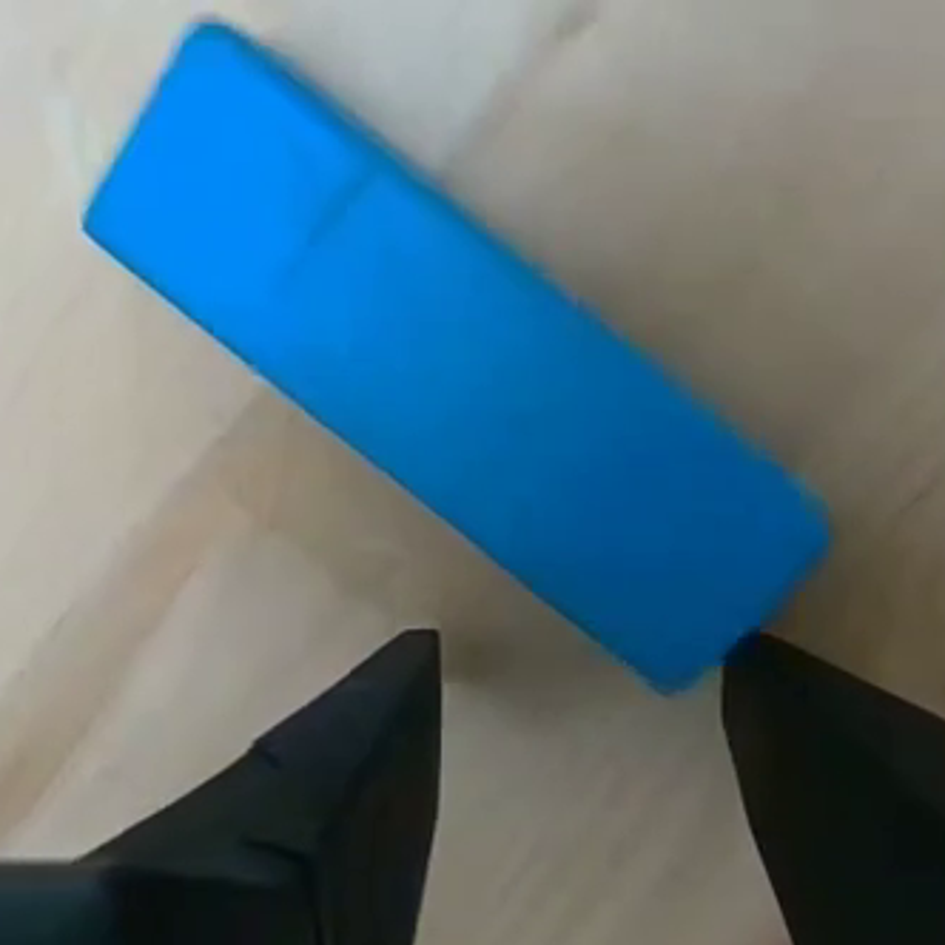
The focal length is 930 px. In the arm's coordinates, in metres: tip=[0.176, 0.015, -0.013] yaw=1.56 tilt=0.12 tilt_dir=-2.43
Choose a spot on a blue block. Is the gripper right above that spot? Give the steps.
Blue block: at (263, 209)
Spot straight below the gripper: (579, 682)
Offset right in the picture ≈ -0.031 m
Offset up in the picture ≈ 0.053 m
Picture right, in the arm's axes = (cos(yaw), sin(yaw)) = (cos(1.56), sin(1.56)) = (0.011, 1.000)
Picture up, in the arm's axes = (-sin(yaw), cos(yaw)) = (-1.000, 0.011)
Move = offset right × picture right + offset up × picture up = -0.031 × (0.011, 1.000) + 0.053 × (-1.000, 0.011) = (-0.053, -0.030) m
Goal = tip + move = (0.176, 0.015) + (-0.053, -0.030) = (0.123, -0.015) m
Distance to move = √((-0.053)² + (-0.030)²) = 0.061 m
Lined up (within 0.02 m)? 0.061 ≥ 0.02, so no
